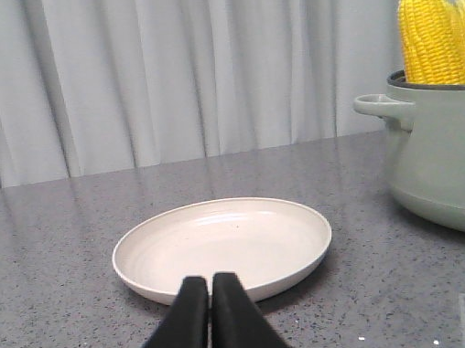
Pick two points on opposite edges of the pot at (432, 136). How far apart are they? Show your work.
Physical size ≈ 11.9 cm
Opposite edges: (432, 85), (432, 220)
Apparent size = 220 − 85 = 135 px
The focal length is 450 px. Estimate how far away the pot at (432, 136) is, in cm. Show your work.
Distance from the camera = focal length × physical size / apparent size = 450 × 11.9 / 135 = 39.7 cm
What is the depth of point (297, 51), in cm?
78.1
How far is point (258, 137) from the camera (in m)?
0.845
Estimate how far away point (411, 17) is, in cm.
43.1
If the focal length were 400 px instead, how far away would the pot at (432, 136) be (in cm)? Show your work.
Distance from the camera = focal length × physical size / apparent size = 400 × 11.9 / 135 = 35.3 cm
